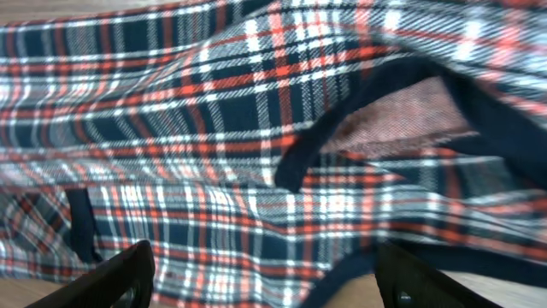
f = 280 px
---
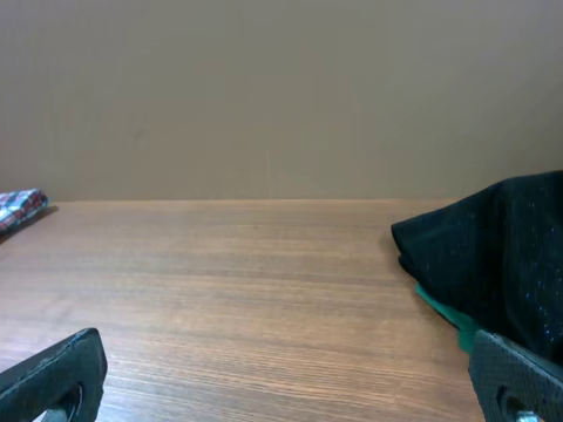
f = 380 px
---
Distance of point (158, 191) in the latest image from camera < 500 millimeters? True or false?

False

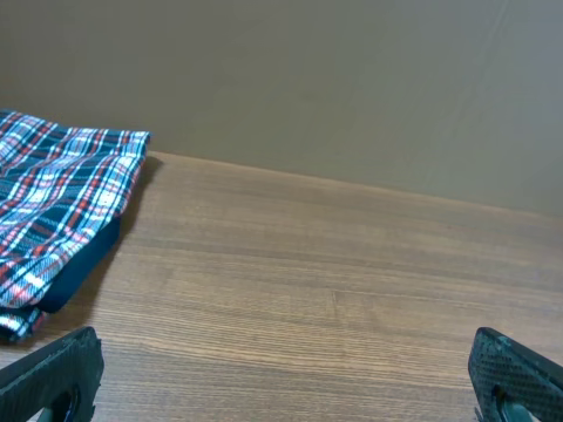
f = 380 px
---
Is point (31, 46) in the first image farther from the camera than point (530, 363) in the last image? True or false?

True

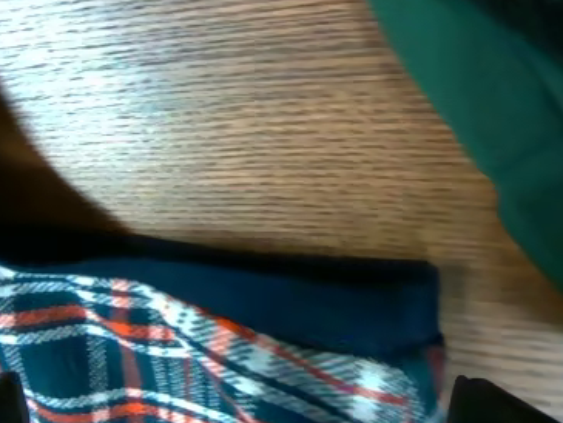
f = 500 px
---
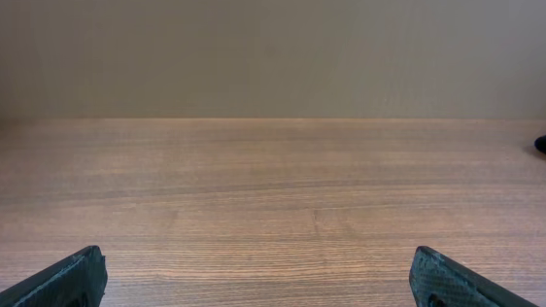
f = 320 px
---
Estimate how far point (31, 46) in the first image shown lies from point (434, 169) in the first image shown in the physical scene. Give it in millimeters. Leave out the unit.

298

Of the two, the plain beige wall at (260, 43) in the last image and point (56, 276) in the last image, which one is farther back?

plain beige wall at (260, 43) in the last image

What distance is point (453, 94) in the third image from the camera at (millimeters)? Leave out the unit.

561

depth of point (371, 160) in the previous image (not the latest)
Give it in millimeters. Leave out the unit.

128

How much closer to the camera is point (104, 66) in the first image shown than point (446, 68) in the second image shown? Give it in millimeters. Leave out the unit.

299

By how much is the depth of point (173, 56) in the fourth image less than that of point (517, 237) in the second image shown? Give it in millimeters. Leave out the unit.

178

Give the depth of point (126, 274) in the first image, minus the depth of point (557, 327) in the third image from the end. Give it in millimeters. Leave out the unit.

-322

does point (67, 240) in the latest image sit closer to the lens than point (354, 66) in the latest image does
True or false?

True

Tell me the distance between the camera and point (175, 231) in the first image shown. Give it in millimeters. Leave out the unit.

240

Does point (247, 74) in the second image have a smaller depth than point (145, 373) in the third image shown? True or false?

False

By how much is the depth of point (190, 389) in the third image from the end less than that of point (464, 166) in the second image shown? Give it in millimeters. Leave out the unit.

286

